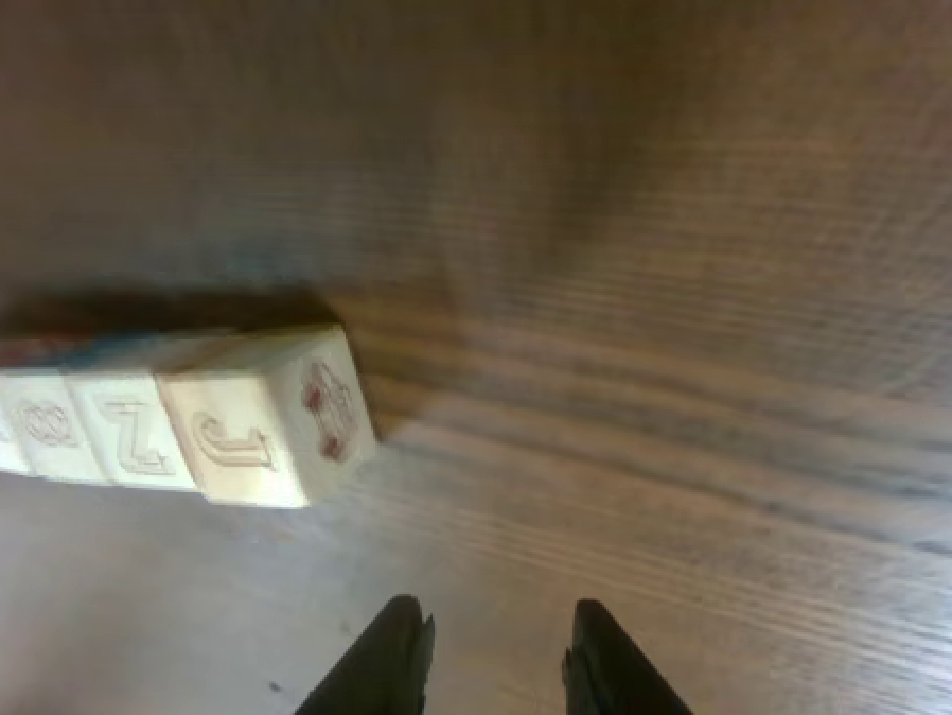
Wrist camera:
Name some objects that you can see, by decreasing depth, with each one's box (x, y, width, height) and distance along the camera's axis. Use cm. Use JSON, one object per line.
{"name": "wooden letter block", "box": [68, 335, 157, 155], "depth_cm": 15.7}
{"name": "wooden letter block", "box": [159, 327, 216, 180], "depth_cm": 13.9}

